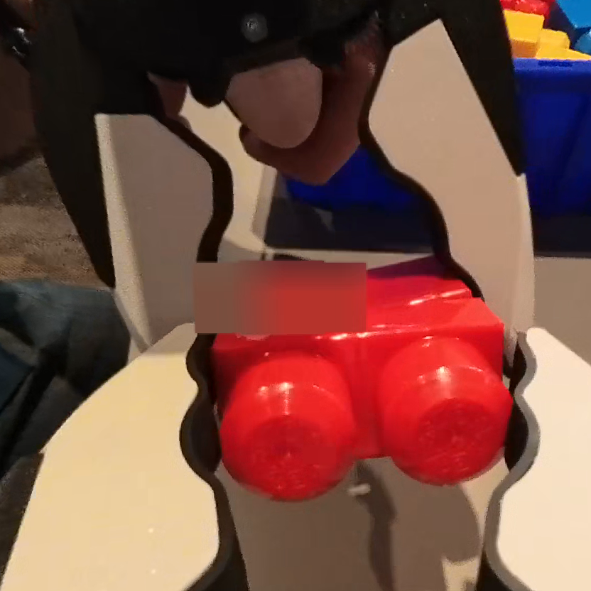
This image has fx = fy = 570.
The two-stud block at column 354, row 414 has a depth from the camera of 11.2 cm.
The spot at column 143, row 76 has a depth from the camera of 14.7 cm.
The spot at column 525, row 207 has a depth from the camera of 14.3 cm.
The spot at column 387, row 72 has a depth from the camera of 13.9 cm.
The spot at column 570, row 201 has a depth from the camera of 32.8 cm.
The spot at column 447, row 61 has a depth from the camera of 13.8 cm.
